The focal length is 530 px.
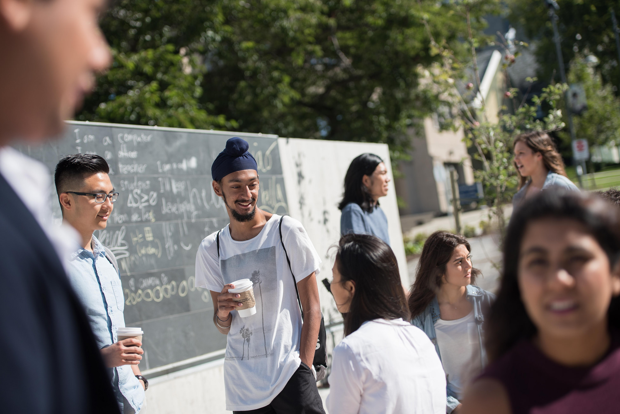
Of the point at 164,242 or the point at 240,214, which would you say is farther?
the point at 164,242

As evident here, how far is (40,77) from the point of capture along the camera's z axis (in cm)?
66

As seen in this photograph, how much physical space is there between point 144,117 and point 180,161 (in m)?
4.65

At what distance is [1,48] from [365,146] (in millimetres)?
7198

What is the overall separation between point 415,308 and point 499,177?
4.11m

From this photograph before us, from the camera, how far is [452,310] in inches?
120

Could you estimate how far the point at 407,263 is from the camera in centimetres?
1560

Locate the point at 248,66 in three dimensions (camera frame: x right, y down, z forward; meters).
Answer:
(-1.49, -3.38, 12.70)

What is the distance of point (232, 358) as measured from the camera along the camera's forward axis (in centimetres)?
289

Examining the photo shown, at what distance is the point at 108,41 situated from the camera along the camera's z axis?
430 inches

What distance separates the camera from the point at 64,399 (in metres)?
0.69

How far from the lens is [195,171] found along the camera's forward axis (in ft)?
17.4

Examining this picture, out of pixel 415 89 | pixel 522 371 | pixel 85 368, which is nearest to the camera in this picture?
pixel 85 368

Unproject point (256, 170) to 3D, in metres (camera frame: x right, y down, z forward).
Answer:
(-0.32, -0.22, 3.16)

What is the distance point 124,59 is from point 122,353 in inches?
340

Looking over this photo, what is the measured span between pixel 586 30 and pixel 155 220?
27797mm

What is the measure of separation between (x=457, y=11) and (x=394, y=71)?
6.98 meters

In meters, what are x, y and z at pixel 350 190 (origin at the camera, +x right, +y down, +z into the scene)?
(0.34, -0.14, 4.44)

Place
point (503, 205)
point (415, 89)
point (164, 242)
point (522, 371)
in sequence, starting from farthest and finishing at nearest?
point (415, 89) → point (503, 205) → point (164, 242) → point (522, 371)

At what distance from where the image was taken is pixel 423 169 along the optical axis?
26781 mm

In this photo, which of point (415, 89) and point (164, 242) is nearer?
point (164, 242)

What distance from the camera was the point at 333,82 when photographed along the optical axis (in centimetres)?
1564

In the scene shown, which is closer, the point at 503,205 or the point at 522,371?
the point at 522,371
